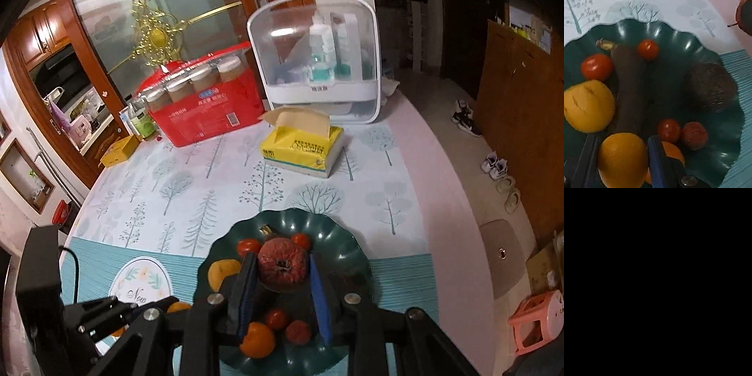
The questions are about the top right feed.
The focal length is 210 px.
Depth comparison between pixel (575,15) and the dark round fruit at pixel (711,87): which is farther? pixel (575,15)
Depth of the yellow fruit at pixel (587,109) from the viewer, in cm? 17.4
What depth does the camera see the dark green scalloped plate at pixel (725,158) at, in cm? 21.9
